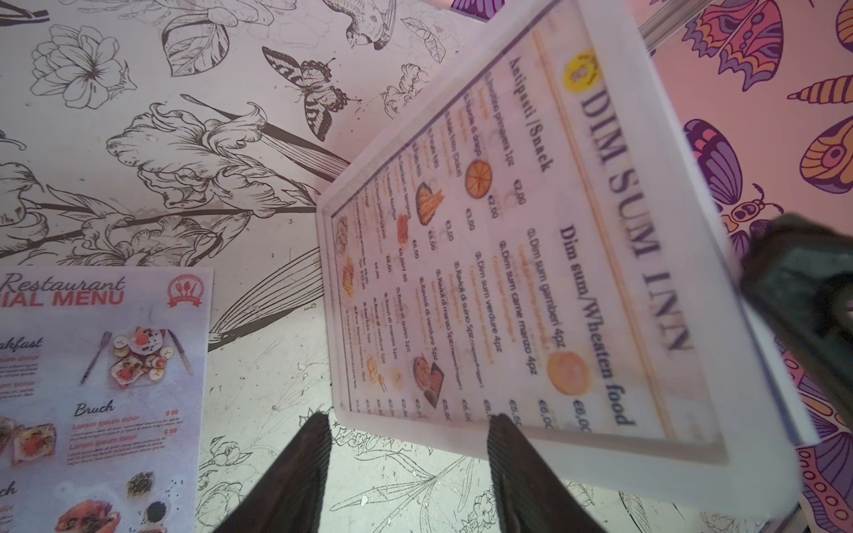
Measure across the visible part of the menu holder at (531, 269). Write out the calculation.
True span: about 22.6 cm
Opposite edges: (332, 394), (722, 223)
Apparent span = sqrt((722 - 332)^2 + (394 - 223)^2) = 426 px
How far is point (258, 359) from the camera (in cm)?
21.3
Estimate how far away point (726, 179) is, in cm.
48.8
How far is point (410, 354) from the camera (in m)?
0.16
